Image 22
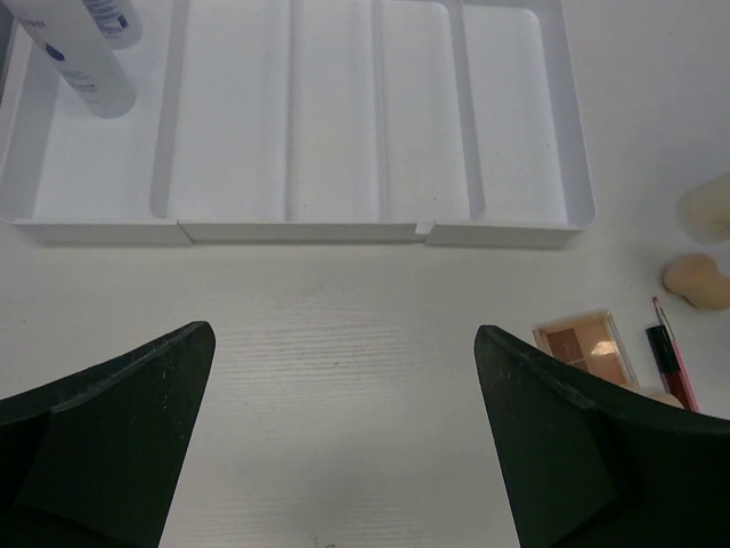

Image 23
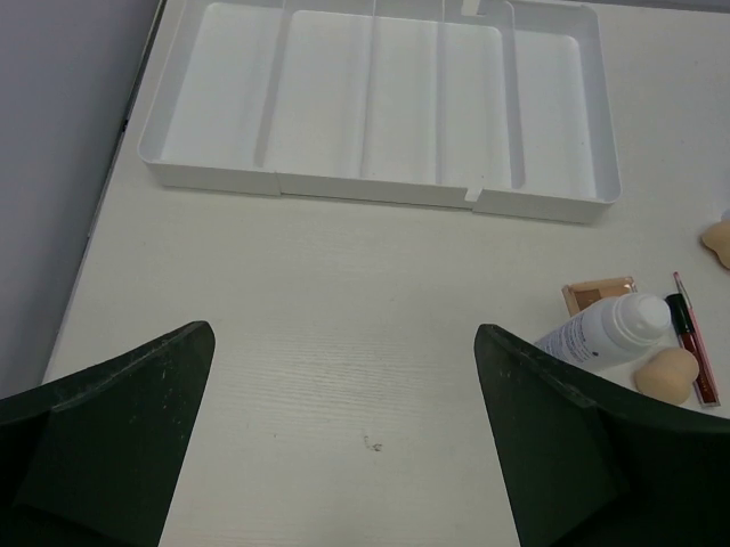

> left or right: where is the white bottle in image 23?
right
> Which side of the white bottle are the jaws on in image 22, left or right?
right
